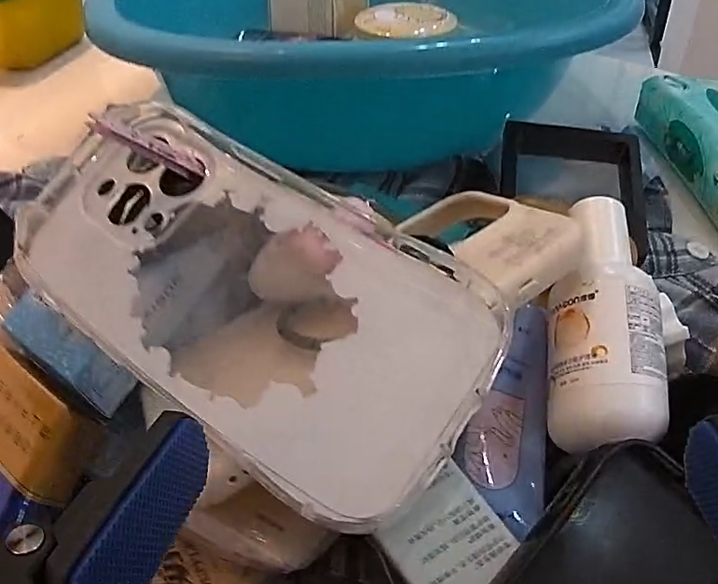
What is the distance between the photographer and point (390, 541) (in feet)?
0.414

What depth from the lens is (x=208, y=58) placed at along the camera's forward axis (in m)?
0.201

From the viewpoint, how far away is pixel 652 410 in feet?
0.483

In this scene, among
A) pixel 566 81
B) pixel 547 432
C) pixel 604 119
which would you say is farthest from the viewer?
pixel 566 81

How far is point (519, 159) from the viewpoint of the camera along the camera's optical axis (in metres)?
0.258

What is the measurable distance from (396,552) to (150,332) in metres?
0.082

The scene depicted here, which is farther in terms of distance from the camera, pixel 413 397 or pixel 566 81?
pixel 566 81

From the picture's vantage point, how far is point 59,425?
15.7 cm

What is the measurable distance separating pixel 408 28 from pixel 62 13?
336 mm

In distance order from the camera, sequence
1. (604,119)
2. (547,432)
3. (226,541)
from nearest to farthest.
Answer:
(226,541), (547,432), (604,119)

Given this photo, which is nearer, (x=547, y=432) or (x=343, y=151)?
(x=547, y=432)

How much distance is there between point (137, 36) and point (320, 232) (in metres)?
0.140

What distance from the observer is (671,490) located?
12.2cm

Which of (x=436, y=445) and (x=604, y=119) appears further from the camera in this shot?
(x=604, y=119)

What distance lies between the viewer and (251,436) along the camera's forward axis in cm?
12.6

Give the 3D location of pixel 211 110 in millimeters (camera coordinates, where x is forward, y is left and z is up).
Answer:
(268, 75, 88)

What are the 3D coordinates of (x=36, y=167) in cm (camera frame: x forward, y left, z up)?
(32.3, 21.1, 7.5)

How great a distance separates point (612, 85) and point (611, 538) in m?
0.344

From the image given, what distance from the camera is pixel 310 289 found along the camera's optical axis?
14.6 cm

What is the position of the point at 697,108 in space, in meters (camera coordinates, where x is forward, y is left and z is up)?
(0.267, -0.187, 0.101)

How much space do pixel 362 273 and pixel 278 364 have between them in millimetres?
32

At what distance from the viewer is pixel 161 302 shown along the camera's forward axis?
14.8 cm

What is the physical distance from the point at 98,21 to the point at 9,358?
17.0cm
